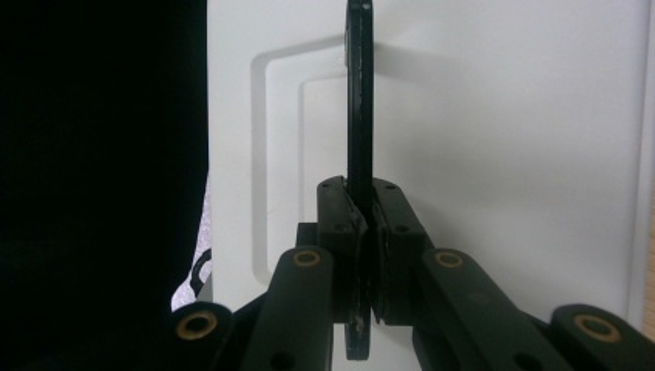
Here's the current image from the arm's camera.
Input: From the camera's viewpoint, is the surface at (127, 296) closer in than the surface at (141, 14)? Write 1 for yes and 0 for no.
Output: 0
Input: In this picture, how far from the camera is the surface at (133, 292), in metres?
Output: 1.103m
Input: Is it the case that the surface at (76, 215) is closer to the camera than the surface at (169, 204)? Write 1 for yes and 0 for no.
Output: 1
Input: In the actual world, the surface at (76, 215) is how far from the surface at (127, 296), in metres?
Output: 0.317m
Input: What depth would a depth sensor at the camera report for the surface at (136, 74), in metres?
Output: 0.970m
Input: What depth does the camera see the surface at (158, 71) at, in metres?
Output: 1.005m
